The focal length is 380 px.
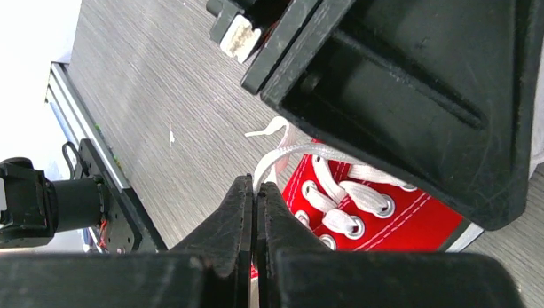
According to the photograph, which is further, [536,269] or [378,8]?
[536,269]

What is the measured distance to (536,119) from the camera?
0.13 metres

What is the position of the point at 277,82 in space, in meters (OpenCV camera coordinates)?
(0.001, -0.016, 0.086)

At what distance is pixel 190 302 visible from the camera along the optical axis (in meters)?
0.03

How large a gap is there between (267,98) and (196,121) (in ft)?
0.87

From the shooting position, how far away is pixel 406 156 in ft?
0.35

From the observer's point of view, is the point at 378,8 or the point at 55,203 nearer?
the point at 378,8

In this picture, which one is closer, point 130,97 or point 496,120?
point 496,120

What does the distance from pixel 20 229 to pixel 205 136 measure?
0.23 m

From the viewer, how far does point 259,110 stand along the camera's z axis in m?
0.29

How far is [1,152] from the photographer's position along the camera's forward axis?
0.68m

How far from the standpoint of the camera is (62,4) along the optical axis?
0.59 m

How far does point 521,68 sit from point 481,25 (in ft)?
0.05

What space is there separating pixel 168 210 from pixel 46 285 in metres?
0.37

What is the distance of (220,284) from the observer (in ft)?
0.14

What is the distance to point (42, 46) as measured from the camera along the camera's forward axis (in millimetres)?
608

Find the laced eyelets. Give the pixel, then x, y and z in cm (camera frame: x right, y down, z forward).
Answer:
(358, 230), at (3.7, 3.3, 16.8)

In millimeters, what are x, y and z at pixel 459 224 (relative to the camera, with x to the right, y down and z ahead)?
(77, 29, 160)

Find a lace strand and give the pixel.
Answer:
(275, 157)
